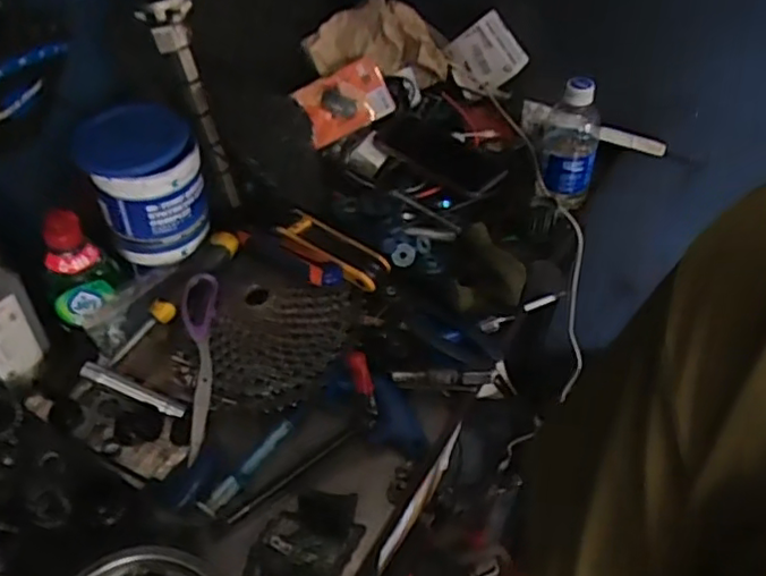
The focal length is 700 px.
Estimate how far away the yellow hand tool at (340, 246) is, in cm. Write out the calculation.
Opposite edges: (276, 226), (378, 283)
Actual size parallel to the image plane ≈ 12.0 cm
Size in the image = sqrt((378 - 276)^2 + (283 - 226)^2) = 117 px
Distance = focal length * actual size / size in the image = 700 * 12.0 / 117 = 71.8 cm
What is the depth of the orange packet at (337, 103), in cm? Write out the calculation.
Opposite edges: (309, 120), (384, 81)
Actual size parallel to the image plane ≈ 10.4 cm
Size in the image = sqrt((384 - 309)^2 + (120 - 81)^2) = 85 px
Distance = focal length * actual size / size in the image = 700 * 10.4 / 85 = 85.6 cm
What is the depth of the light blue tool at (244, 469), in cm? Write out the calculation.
Opposite edges: (203, 511), (304, 413)
Actual size parallel to the image plane ≈ 12.5 cm
Size in the image = sqrt((304 - 203)^2 + (511 - 413)^2) = 141 px
Distance = focal length * actual size / size in the image = 700 * 12.5 / 141 = 62.1 cm
